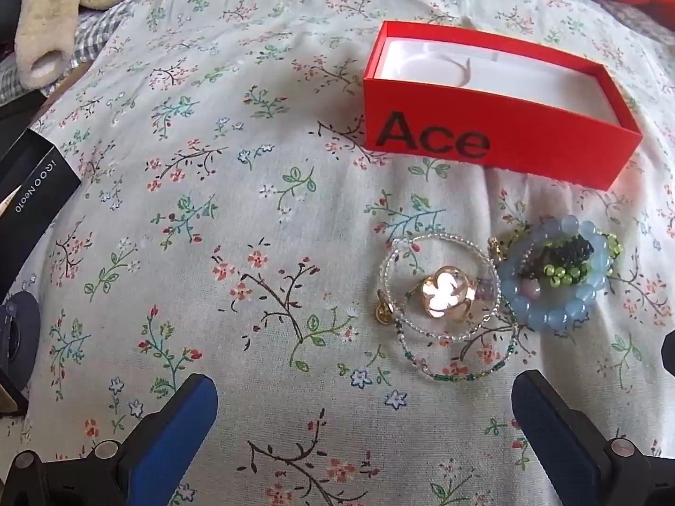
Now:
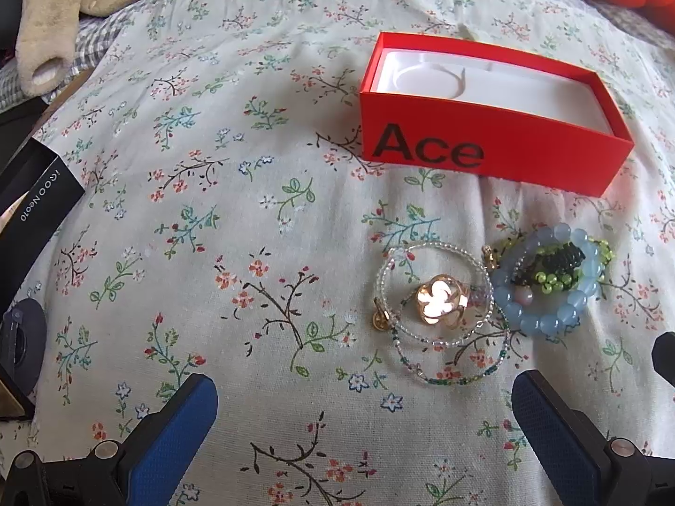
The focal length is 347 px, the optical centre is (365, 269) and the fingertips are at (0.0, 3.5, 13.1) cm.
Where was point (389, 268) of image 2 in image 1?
[392, 260]
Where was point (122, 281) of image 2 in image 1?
[117, 273]
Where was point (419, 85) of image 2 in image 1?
[424, 75]
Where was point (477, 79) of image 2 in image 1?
[482, 69]
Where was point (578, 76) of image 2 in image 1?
[583, 68]
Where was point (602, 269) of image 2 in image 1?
[610, 263]
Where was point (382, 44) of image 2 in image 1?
[385, 33]
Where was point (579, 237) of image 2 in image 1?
[587, 230]
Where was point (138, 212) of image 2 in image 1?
[135, 202]
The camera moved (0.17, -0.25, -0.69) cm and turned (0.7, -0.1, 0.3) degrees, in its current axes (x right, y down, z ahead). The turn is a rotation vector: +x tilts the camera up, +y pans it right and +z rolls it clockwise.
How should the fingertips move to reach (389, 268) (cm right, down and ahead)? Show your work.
Match in image 1: (392, 260)
Lens distortion: small
Without the rotation = (392, 260) rotated by (-0.7, 0.1, -0.3) degrees = (393, 264)
Disparity in x = 393 − 389 = 4 px, too small to triangulate
Estimated depth ≈ 18.9 cm
Right of the camera = (x − centre x) × depth / focal length = (389 − 365) × 18.9 / 347 = 1.3 cm
Down from the camera = (y − centre y) × depth / focal length = (268 − 269) × 18.9 / 347 = -0.1 cm
From the fingertips = (right, down, depth) − fingertips = (1.3, -0.1, 18.9) − (0.0, 3.5, 13.1) = (1.3, -3.6, 5.8) cm
Between the fingers? no
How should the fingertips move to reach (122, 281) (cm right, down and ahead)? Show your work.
Match in image 1: (117, 273)
Lens distortion: too large to triangulate
Estimated depth ≈ 17.6 cm
Right of the camera ≈ -15.0 cm
Down from the camera ≈ 0.8 cm
From the fingertips = (right, down, depth) − fingertips = (-15.0, 0.8, 17.6) − (0.0, 3.5, 13.1) = (-15.0, -2.7, 4.5) cm
Between the fingers? no
